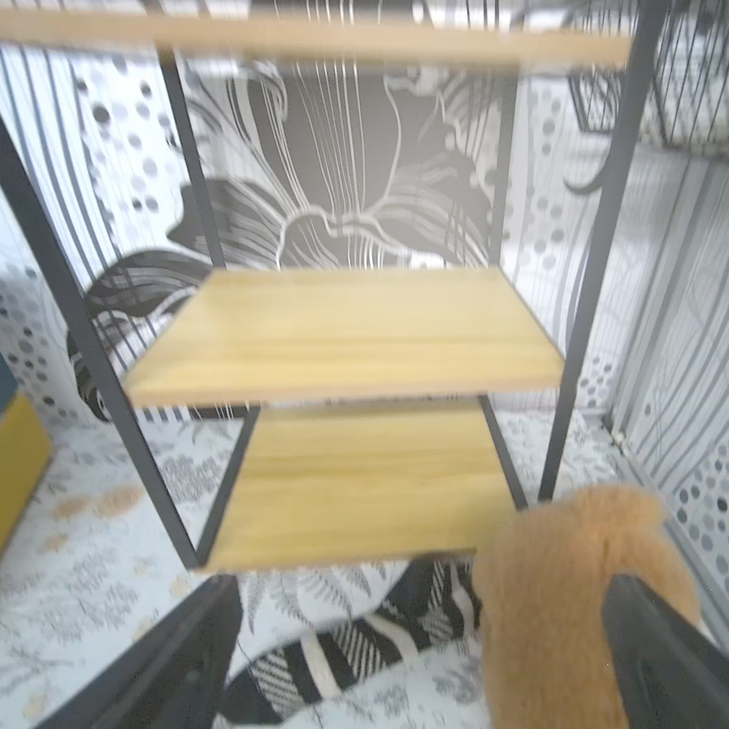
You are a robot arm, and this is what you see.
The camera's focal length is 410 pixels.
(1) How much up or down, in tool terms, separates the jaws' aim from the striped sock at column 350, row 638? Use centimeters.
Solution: 20.1 down
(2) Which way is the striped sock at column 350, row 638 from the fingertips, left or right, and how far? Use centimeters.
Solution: 5.2 left
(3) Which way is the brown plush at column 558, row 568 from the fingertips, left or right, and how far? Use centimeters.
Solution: 7.5 right
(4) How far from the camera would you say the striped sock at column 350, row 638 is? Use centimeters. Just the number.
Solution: 28.7
